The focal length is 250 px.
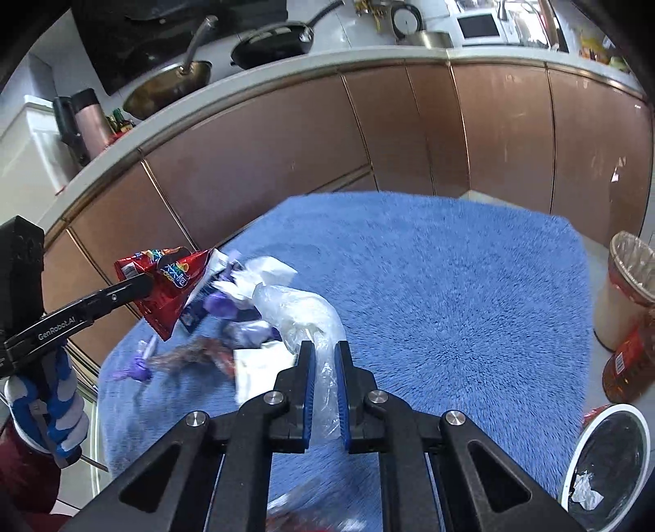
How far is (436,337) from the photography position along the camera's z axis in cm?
19.9

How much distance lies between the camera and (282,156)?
1.923ft

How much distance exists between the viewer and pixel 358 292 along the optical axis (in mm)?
271

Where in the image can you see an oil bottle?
[631, 360]

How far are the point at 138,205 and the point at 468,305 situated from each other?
0.65m

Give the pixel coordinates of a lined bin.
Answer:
(626,287)

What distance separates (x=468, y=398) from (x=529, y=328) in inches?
3.46

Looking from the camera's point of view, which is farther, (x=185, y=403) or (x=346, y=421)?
(x=185, y=403)

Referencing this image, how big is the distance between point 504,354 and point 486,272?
0.10 m

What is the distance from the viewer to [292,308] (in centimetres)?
14.0

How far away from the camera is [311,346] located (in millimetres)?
112

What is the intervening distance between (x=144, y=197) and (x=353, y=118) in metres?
0.61

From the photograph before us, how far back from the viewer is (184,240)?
55.3 cm

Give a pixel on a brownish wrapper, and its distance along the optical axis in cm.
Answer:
(196, 354), 25.4 cm

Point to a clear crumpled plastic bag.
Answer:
(300, 313)

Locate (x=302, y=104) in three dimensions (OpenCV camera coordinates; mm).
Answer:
(-56, -473, 535)

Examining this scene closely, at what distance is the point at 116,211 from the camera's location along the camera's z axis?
1.396ft

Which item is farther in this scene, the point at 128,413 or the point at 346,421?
the point at 128,413

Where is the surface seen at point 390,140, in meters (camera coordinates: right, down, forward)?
(0.223, -0.479, 0.718)

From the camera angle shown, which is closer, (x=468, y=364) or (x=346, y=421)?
(x=346, y=421)

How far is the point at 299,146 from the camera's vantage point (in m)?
0.59
